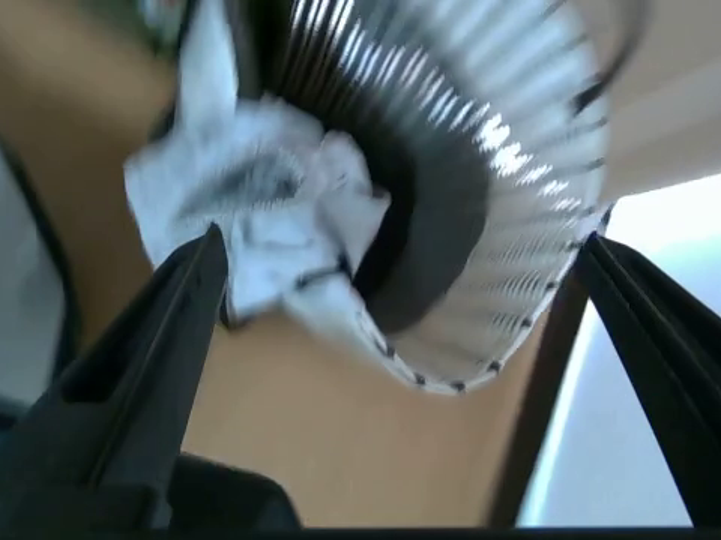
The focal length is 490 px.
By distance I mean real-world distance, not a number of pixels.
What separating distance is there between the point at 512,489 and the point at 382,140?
67.4 centimetres

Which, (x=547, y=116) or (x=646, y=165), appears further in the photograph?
(x=646, y=165)

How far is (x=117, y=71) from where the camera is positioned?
681 millimetres

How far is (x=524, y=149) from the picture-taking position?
49.3 cm

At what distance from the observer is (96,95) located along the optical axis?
669mm

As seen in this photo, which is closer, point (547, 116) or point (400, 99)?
point (547, 116)

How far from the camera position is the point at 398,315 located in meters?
0.551

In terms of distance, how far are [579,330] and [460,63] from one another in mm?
572

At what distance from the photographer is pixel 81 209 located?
2.140 feet

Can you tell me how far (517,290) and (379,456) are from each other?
49.3 cm

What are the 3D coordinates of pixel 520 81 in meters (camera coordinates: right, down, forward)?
(0.161, -0.189, 0.483)

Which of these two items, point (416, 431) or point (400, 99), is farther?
point (416, 431)

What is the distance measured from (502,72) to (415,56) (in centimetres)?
11.8

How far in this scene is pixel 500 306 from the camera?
440mm

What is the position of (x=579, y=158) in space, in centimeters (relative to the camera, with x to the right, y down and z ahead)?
(19.9, -10.2, 43.8)

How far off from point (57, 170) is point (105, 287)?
16.6 cm

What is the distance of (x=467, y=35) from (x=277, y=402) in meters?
0.567

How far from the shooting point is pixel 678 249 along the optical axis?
2.571ft

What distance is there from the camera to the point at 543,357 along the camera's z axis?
36.78 inches

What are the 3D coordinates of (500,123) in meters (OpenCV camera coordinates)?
(0.151, -0.157, 0.517)

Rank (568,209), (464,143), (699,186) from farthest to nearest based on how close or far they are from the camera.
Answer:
(699,186) > (464,143) > (568,209)

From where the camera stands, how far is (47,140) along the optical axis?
2.105ft

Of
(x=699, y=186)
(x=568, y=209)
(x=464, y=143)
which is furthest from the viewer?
(x=699, y=186)
